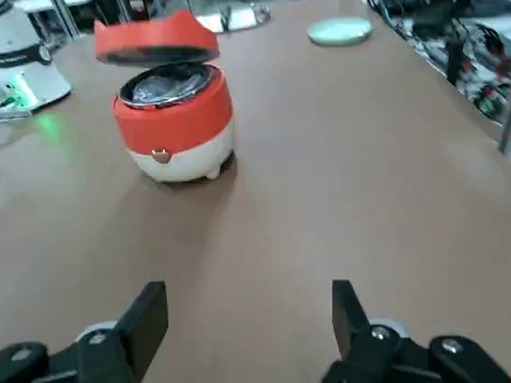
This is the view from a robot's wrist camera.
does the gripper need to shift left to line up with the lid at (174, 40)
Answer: Yes
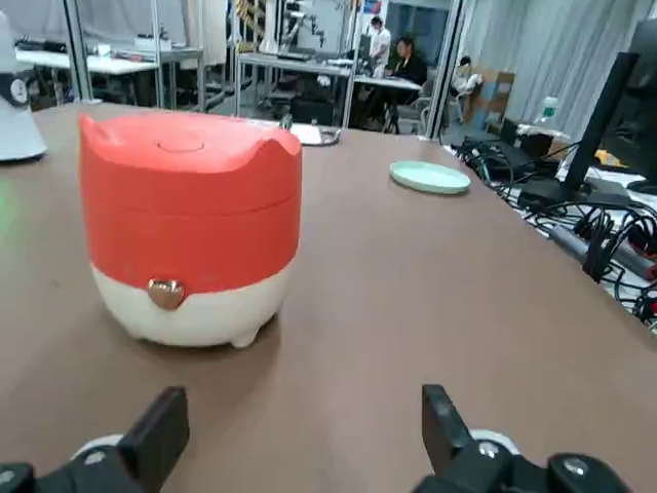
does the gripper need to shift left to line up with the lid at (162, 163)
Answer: Yes
